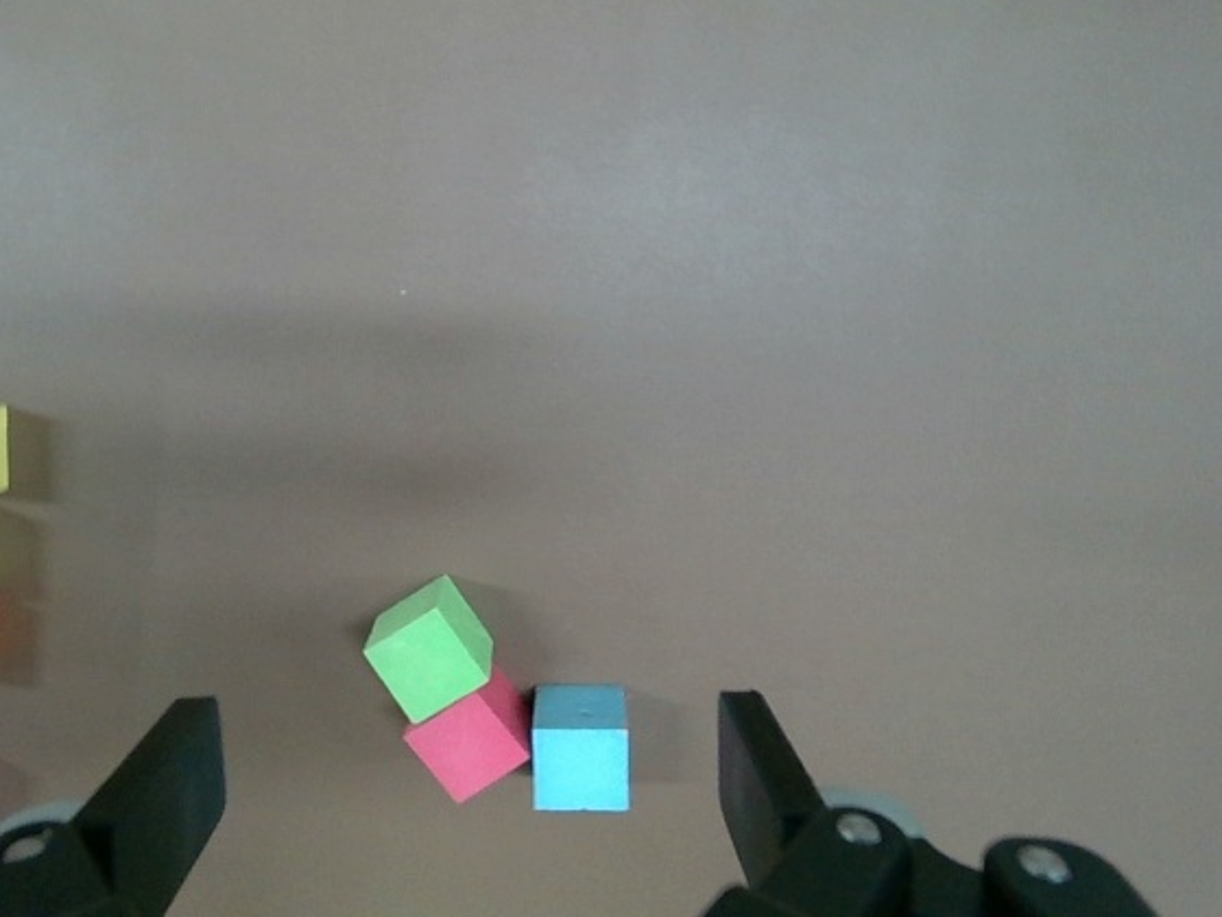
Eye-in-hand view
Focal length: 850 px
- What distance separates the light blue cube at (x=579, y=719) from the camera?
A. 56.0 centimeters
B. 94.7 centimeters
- A
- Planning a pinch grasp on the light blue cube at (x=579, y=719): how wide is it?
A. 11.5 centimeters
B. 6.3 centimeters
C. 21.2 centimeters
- B
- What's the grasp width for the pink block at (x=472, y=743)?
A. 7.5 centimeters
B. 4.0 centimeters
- A
